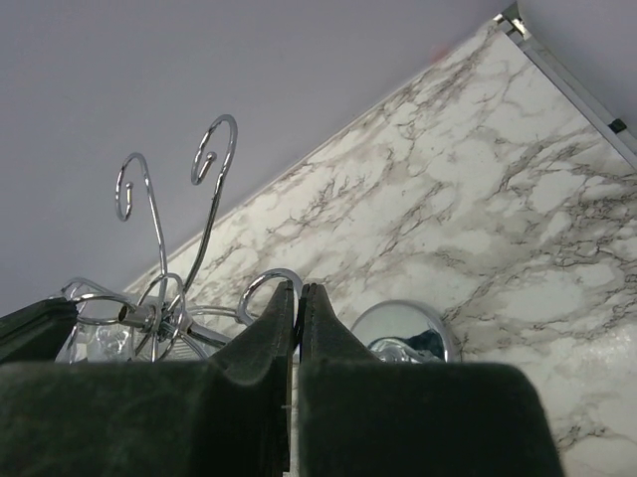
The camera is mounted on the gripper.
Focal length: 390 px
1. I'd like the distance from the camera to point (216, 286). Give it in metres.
The camera is separated from point (216, 286) by 0.710 metres.
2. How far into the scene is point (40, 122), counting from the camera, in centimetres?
Point (40, 122) lies at roughly 52.5 centimetres from the camera.
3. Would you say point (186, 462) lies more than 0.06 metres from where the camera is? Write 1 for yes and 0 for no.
0
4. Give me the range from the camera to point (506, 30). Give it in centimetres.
From where the picture was taken, point (506, 30) is about 54.0 centimetres away.
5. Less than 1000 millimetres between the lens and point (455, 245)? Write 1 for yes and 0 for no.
1
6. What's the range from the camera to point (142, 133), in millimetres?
From the viewpoint of this photo, point (142, 133) is 578 millimetres away.
